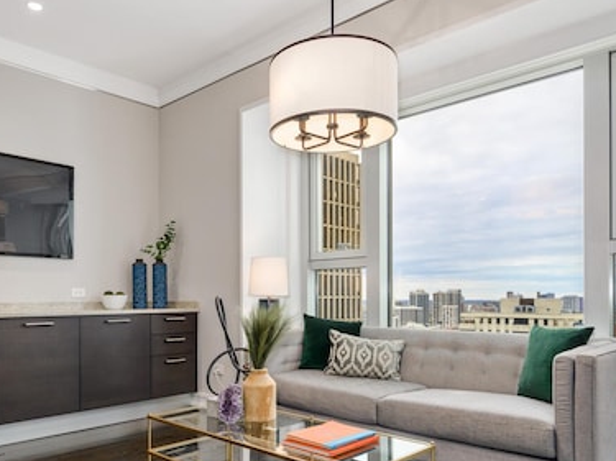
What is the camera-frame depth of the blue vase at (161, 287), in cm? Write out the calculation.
Opposite edges: (160, 261), (160, 308)
Actual span across the view ≈ 39.5 cm
Span in pixels = 308 - 261 = 47 px
Focal length ≈ 530 px
Depth = focal length × actual span / span in pixels = 530 × 39.5 / 47 = 445.4 cm
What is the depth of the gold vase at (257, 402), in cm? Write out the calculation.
Opposite edges: (259, 368), (259, 436)
Actual span across the view ≈ 30.6 cm
Span in pixels = 436 - 368 = 68 px
Depth = focal length × actual span / span in pixels = 530 × 30.6 / 68 = 238.5 cm
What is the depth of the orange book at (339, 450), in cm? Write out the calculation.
Opposite edges: (283, 446), (378, 444)
Actual span across the view ≈ 34.8 cm
Span in pixels = √((378 - 283)² + (446 - 444)²) = 95 px
Depth = focal length × actual span / span in pixels = 530 × 34.8 / 95 = 194.1 cm
